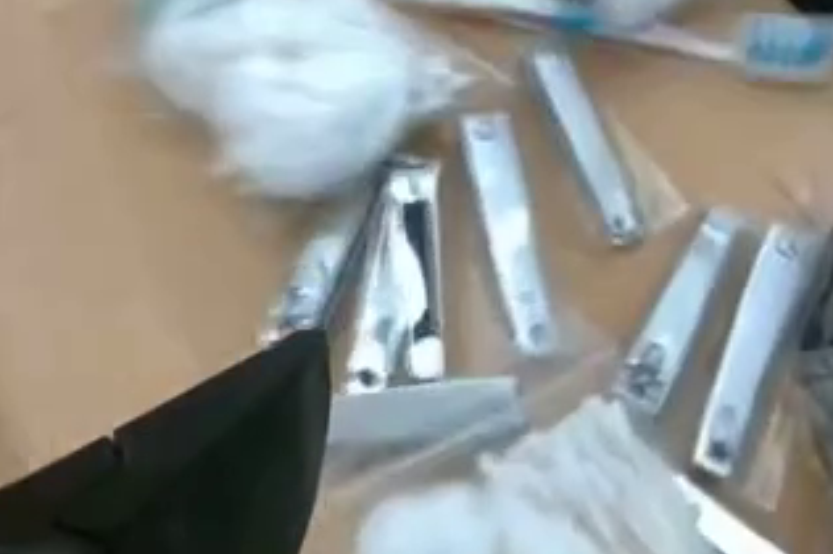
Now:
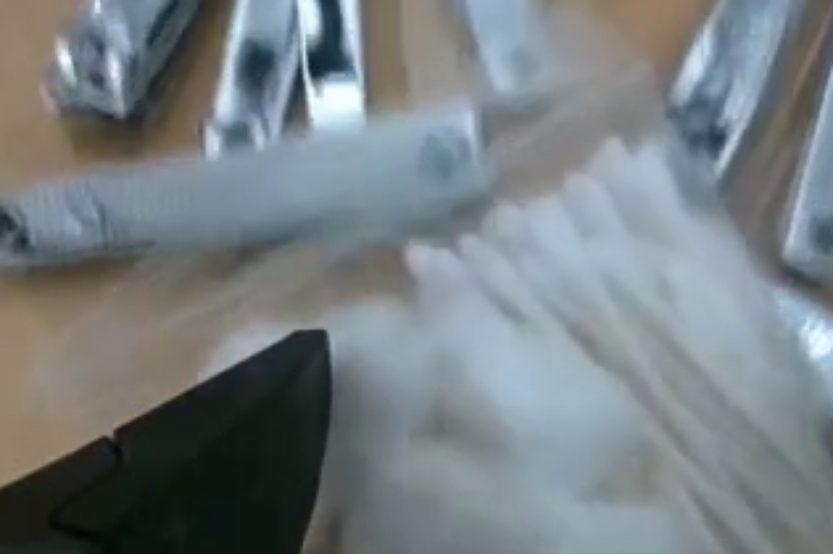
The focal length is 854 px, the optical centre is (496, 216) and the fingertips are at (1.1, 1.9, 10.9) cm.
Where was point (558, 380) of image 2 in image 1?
[564, 543]
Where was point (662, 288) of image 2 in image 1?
[622, 492]
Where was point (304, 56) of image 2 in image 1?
[409, 327]
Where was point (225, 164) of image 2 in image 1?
[364, 397]
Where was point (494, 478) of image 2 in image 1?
out of view
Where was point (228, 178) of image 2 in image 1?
[367, 407]
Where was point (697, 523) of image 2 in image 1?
out of view
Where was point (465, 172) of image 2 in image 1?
[508, 412]
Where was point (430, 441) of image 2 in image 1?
out of view
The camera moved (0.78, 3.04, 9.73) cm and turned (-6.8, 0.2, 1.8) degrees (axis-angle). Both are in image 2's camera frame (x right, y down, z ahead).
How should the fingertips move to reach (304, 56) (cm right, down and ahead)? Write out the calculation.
Same point in image 1: (409, 327)
Lens distortion: small
With the camera's turn undone = (409, 327) rotated by (6.8, -0.2, -1.8) degrees = (409, 228)
Disparity in y = 228 - 56 = 172 px
Pixels from centre = 228 - 216 = 12 px
Depth = (focal length * move down - pixels from centre * move ahead) / disparity = (854 * 3.04 - 12 * 9.73) / 172 = (2596.16 - 116.76) / 172 = 2479.4 / 172 = 14.4 cm
Right of the camera = (x - centre x) * depth / focal length = (304 - 496) * 14.4 / 854 = -3.2 cm
Down from the camera = (y - centre y) * depth / focal length = (56 - 216) * 14.4 / 854 = -2.7 cm
Offset = (right, down, depth) - fingertips = (-3.2, -2.7, 14.4) - (1.1, 1.9, 10.9) = (-4.3, -4.6, 3.5) cm
Between the fingers? no
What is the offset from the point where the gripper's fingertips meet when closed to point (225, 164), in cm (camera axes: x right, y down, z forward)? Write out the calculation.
Same point in image 1: (364, 397)
Lens distortion: small
With the camera's turn undone = (364, 397) rotated by (6.8, -0.2, -1.8) degrees = (367, 297)
Disparity in x = 367 - 225 = 142 px
Pixels from centre = 367 - 496 = -129 px
Depth = (focal length * move right - pixels from centre * move ahead) / disparity = (854 * 0.78 - (-129) * 9.73) / 142 = (666.12 - (-1255.17)) / 142 = 1921.29 / 142 = 13.5 cm
Right of the camera = (x - centre x) * depth / focal length = (225 - 496) * 13.5 / 854 = -4.3 cm
Down from the camera = (y - centre y) * depth / focal length = (164 - 216) * 13.5 / 854 = -0.8 cm
Offset = (right, down, depth) - fingertips = (-4.3, -0.8, 13.5) - (1.1, 1.9, 10.9) = (-5.4, -2.7, 2.6) cm
Between the fingers? no
